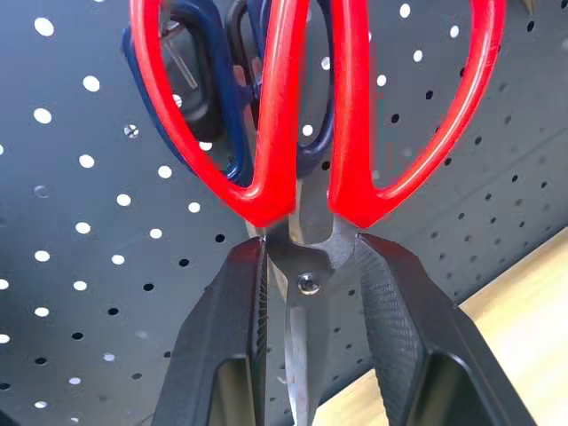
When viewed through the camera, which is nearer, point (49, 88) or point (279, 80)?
point (279, 80)

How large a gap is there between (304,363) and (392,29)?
0.156 metres

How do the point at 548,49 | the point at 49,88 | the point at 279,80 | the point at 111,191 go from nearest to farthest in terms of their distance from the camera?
1. the point at 279,80
2. the point at 49,88
3. the point at 111,191
4. the point at 548,49

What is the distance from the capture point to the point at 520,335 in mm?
255

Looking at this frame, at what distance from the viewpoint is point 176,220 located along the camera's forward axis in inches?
6.84

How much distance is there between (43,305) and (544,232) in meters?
0.363

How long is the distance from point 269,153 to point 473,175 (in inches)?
7.74

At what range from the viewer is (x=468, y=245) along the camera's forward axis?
0.265 meters

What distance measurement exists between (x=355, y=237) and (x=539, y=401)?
22.5cm

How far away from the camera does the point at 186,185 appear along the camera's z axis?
0.167 meters

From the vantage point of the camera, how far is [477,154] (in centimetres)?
22.6

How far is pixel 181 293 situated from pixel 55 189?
83 mm

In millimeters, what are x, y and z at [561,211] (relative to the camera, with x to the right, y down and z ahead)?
(231, -2, 288)

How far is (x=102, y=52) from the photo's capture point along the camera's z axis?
131 mm

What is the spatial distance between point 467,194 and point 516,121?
0.182 ft

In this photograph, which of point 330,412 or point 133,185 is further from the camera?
point 330,412

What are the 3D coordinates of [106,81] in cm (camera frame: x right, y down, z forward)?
(-7.0, -5.2, 13.6)

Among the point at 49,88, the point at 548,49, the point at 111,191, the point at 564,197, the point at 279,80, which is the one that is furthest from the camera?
the point at 564,197

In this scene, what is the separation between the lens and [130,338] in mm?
201

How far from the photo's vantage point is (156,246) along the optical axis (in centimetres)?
17.7

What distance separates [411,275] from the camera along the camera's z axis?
0.238 feet

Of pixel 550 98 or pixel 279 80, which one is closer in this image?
pixel 279 80

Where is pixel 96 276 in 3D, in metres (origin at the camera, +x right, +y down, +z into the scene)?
(-0.095, 0.031, 0.175)
